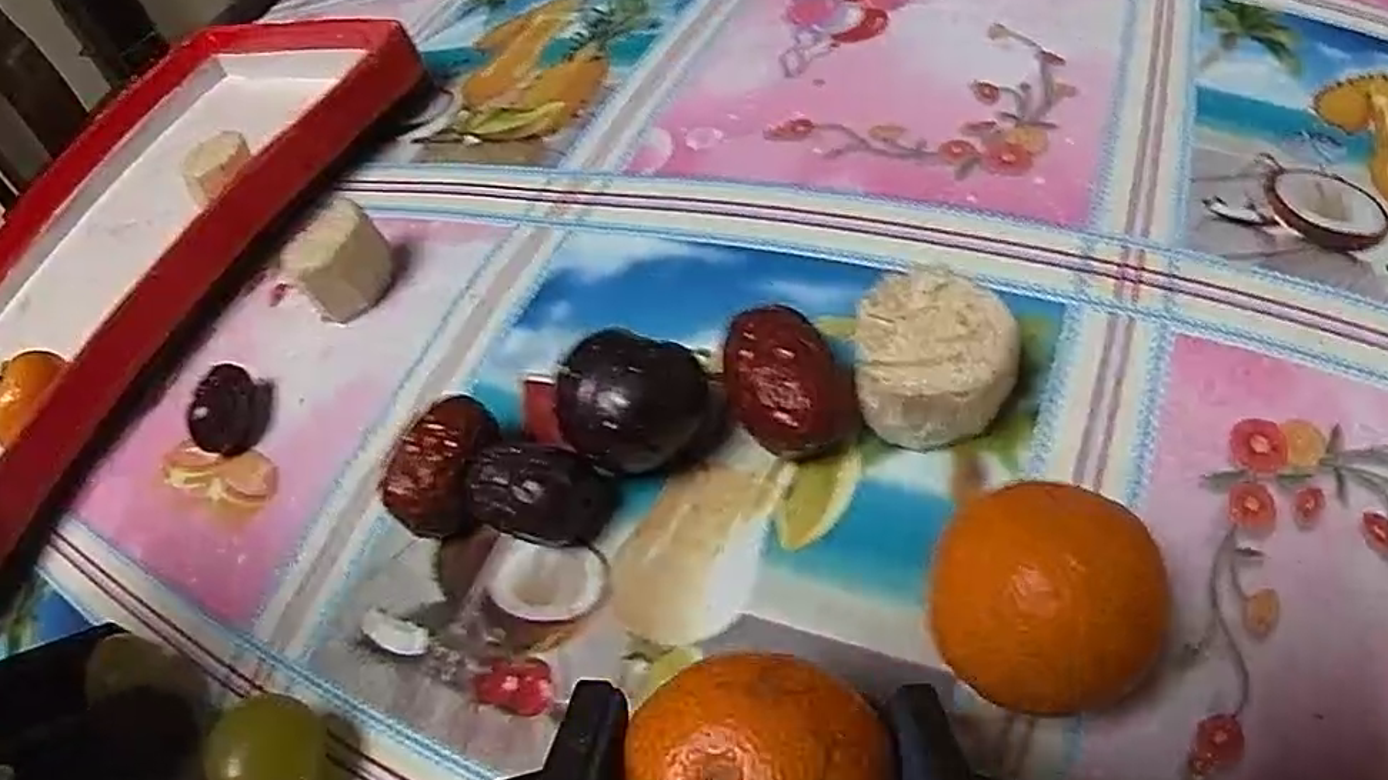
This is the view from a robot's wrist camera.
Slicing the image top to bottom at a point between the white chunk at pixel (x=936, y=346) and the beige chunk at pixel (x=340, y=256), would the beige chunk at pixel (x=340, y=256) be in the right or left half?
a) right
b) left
b
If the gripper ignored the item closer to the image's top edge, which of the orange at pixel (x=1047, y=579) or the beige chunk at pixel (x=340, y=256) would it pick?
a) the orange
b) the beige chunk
a
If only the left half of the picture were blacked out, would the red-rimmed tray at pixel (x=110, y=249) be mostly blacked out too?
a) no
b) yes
b
